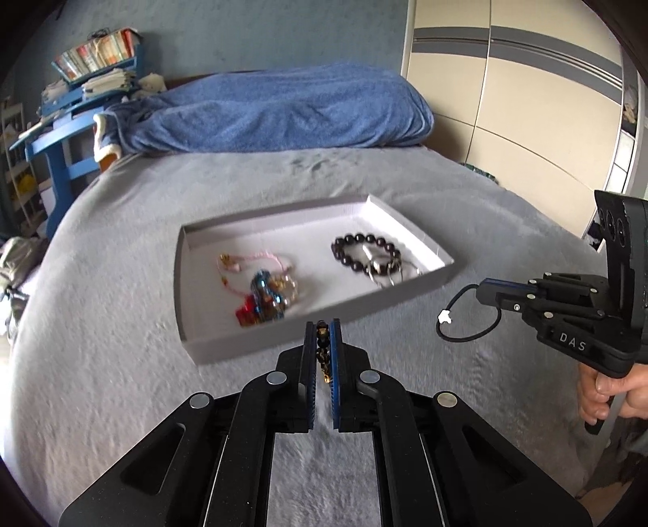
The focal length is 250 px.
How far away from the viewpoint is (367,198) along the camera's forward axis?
0.39m

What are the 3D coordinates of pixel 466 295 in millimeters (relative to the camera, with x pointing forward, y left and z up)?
(275, -178, -35)

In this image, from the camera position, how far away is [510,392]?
0.554 feet

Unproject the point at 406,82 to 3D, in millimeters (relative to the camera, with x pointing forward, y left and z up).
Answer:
(874, -381, 854)

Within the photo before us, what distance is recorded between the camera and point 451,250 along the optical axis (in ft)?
1.16

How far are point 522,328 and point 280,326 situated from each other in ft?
0.94

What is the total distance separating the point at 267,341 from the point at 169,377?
0.10 meters

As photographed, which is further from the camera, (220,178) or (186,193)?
(220,178)

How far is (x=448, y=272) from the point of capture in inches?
10.54

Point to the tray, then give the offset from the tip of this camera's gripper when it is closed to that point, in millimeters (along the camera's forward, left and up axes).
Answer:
(182, 324), offset (49, 117, -12)

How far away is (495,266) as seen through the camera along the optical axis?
1.077ft

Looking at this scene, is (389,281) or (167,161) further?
(167,161)

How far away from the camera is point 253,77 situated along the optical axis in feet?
2.76

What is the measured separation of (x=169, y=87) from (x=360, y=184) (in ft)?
4.64

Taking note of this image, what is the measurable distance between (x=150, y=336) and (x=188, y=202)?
301mm

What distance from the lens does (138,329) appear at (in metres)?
0.20

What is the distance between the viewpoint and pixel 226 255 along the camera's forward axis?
0.28m

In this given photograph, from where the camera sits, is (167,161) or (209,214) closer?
(209,214)
